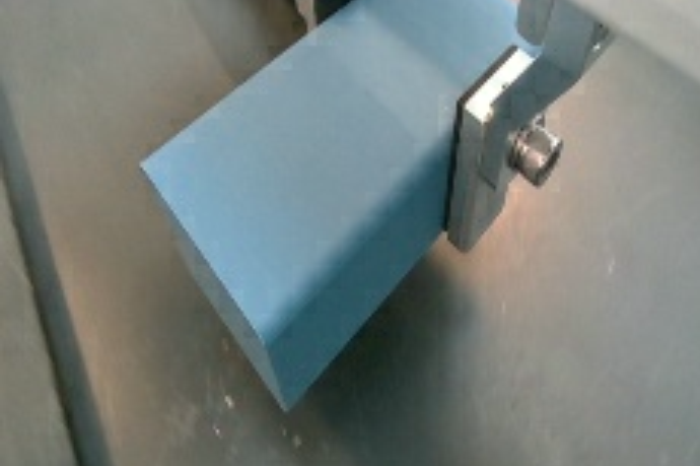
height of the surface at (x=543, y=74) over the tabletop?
2.8 in
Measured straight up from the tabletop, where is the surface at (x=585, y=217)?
0.0 in
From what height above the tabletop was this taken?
5.7 in
